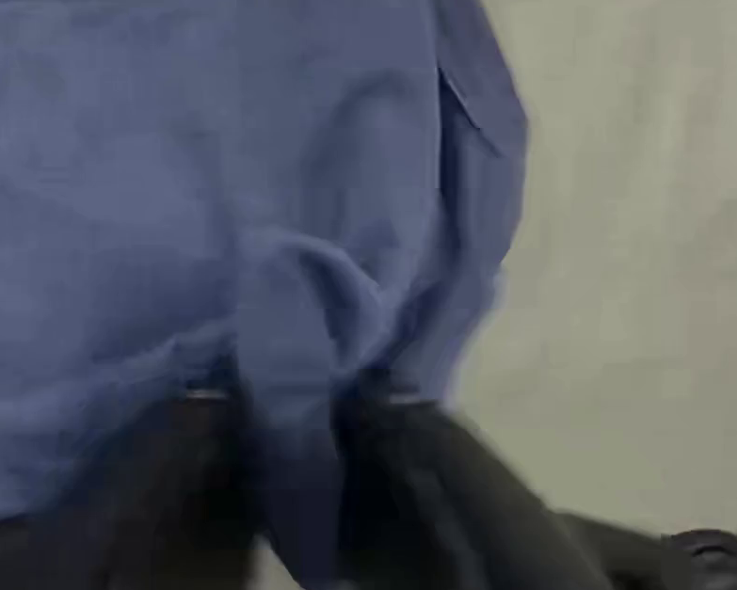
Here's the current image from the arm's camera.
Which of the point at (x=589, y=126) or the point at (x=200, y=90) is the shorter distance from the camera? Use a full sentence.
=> Of the point at (x=589, y=126) and the point at (x=200, y=90), the camera is closer to the point at (x=589, y=126).
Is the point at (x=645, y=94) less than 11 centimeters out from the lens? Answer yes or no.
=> no
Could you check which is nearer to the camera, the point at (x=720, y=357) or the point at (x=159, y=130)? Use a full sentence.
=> For the point at (x=720, y=357) versus the point at (x=159, y=130), closer to the camera is the point at (x=720, y=357).
